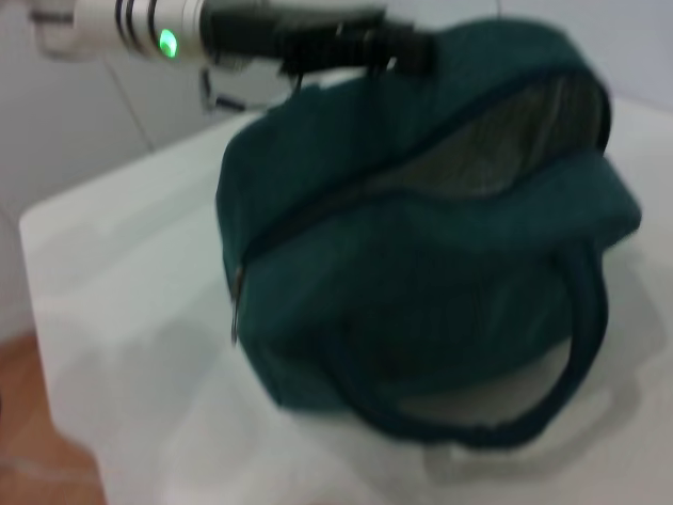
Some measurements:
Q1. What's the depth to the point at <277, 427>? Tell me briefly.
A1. The depth of the point at <277, 427> is 0.418 m.

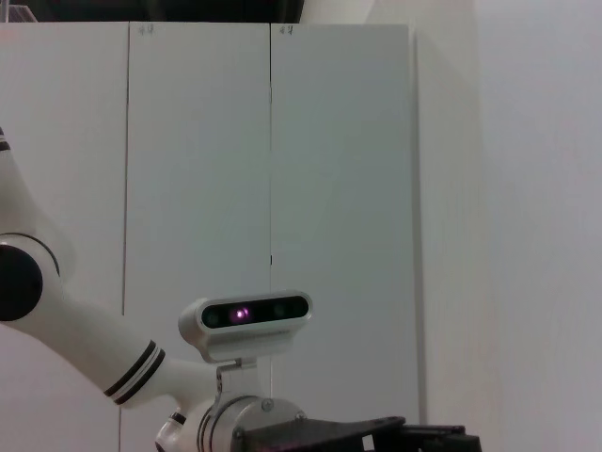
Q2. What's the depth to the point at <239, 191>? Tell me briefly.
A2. The depth of the point at <239, 191> is 1.381 m.

